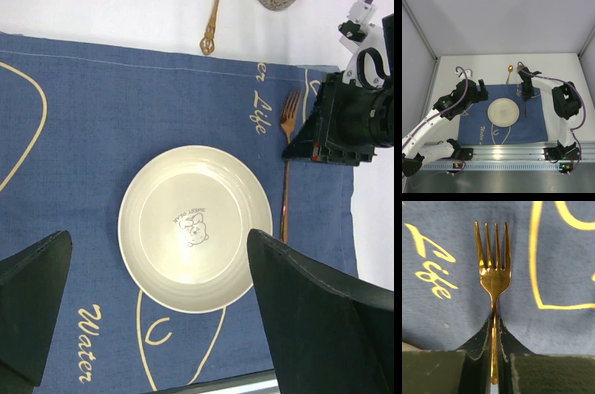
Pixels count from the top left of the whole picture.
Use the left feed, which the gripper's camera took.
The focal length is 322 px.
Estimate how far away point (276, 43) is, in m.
0.46
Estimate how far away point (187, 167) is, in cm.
39.3
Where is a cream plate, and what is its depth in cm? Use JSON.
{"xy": [194, 229], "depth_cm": 40.2}
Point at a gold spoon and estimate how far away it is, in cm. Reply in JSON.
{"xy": [209, 28], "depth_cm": 42.6}
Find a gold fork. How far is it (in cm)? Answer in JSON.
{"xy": [287, 164], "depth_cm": 44.7}
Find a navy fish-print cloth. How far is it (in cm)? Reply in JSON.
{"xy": [70, 164], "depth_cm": 36.6}
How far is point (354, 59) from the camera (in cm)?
34.1
